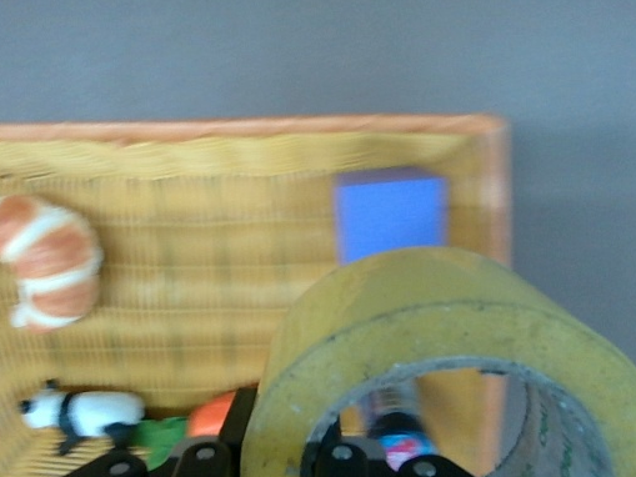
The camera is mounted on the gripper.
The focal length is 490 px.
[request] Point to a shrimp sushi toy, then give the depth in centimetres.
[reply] (38, 260), 31.1 centimetres
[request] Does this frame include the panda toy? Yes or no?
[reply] yes
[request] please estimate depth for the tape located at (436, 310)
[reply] 10.9 centimetres
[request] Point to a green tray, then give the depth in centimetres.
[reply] I don't see any green tray in this image.
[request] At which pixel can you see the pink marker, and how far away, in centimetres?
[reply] I don't see the pink marker anywhere in the frame.
